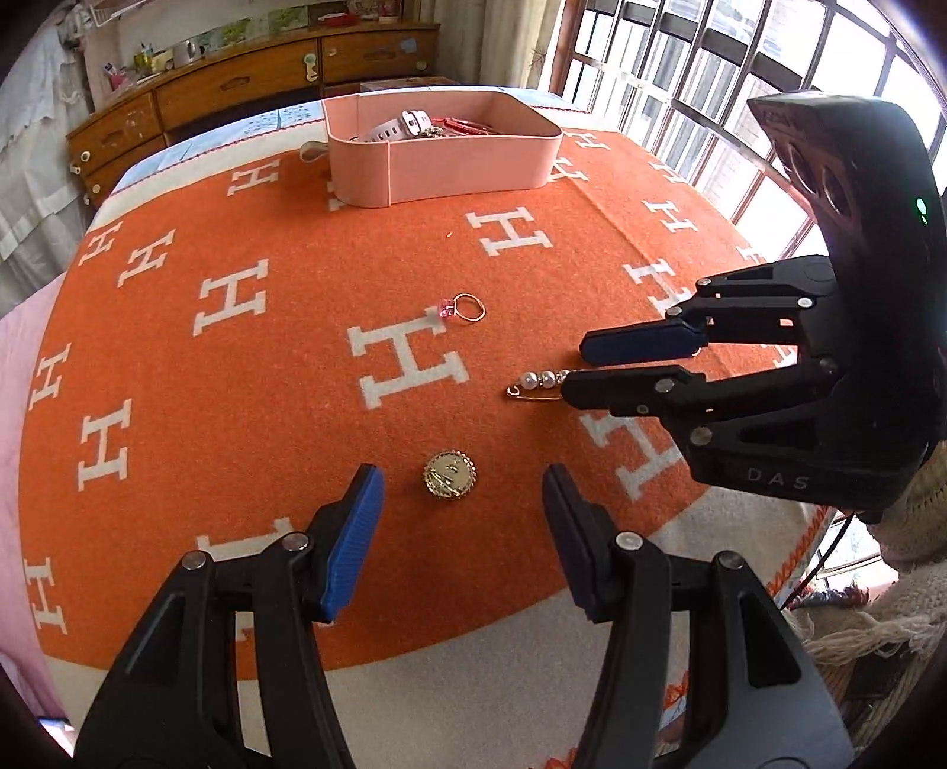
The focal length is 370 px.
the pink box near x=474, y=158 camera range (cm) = 21
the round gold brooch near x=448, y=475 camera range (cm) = 13
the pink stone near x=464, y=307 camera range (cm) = 18
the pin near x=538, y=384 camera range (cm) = 16
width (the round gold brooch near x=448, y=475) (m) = 0.02
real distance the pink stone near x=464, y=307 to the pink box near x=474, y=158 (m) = 0.12
